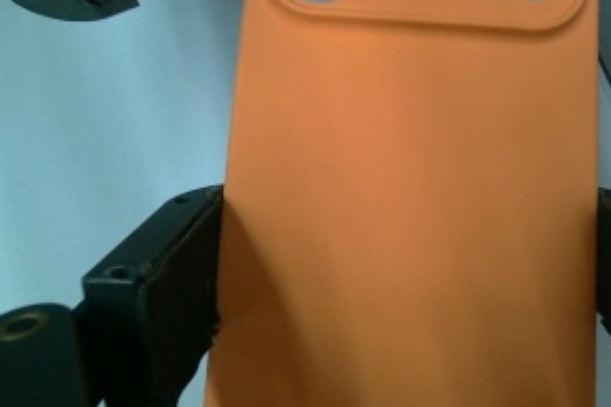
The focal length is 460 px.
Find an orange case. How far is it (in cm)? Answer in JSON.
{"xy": [407, 265], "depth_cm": 7.9}
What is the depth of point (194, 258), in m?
0.072
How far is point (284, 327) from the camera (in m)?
0.080
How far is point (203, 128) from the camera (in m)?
0.149
